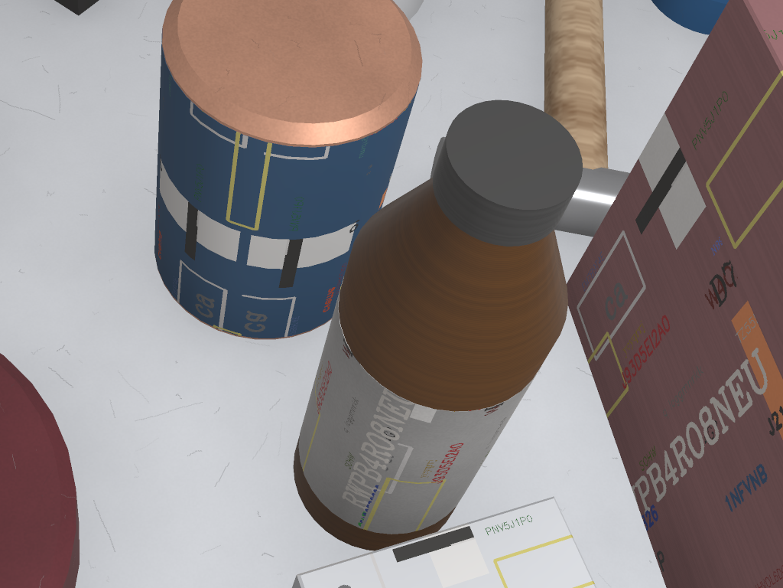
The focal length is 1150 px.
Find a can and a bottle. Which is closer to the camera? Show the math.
Can: pixel (275, 152), depth ~ 30.8 cm
Bottle: pixel (439, 329), depth ~ 26.1 cm
Comparison: 26.1 < 30.8
Closer to the camera: bottle
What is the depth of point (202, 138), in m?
0.315
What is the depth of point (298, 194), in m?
0.323
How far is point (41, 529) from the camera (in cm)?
30.8
